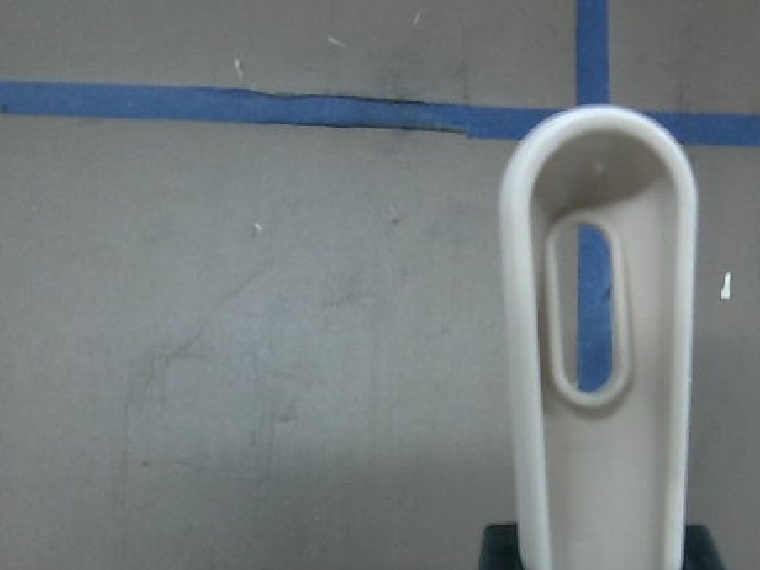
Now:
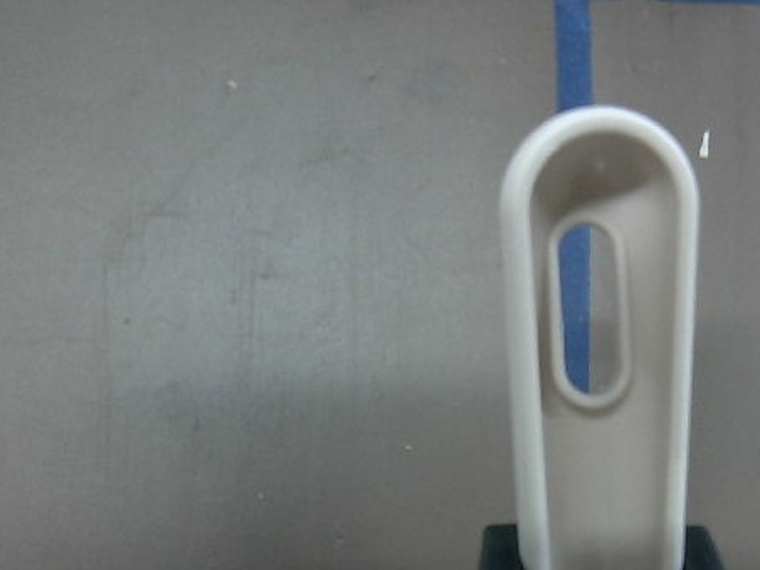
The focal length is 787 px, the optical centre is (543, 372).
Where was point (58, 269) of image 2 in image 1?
[79, 411]
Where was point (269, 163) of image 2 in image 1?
[292, 306]
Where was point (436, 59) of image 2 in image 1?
[459, 202]
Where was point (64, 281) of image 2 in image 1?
[85, 423]
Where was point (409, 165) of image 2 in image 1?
[431, 307]
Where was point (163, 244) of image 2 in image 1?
[185, 386]
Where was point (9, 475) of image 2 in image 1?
out of view
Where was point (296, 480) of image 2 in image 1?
out of view
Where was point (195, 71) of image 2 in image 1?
[222, 215]
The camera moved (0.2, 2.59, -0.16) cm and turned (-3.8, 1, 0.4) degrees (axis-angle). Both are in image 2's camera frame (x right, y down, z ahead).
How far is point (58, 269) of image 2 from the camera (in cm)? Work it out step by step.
Same point in image 1: (79, 411)
Lens distortion: small
Corrected for the turn = (79, 411) rotated by (3.8, -1, -0.4) degrees = (61, 362)
Disparity in y = 362 - 269 = 93 px
Pixels from centre = 362 - 372 = -10 px
Depth = (focal length * move down - pixels from centre * move ahead) / disparity = (787 * 2.59 - (-10) * (-0.16)) / 93 = (2038.33 - 1.6) / 93 = 2036.73 / 93 = 21.9 cm
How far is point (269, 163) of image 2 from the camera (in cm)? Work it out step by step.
Same point in image 1: (292, 306)
Lens distortion: small
Corrected for the turn = (292, 306) rotated by (3.8, -1, -0.4) degrees = (274, 254)
Disparity in y = 254 - 163 = 91 px
Pixels from centre = 254 - 372 = -118 px
Depth = (focal length * move down - pixels from centre * move ahead) / disparity = (787 * 2.59 - (-118) * (-0.16)) / 91 = (2038.33 - 18.88) / 91 = 2019.45 / 91 = 22.2 cm
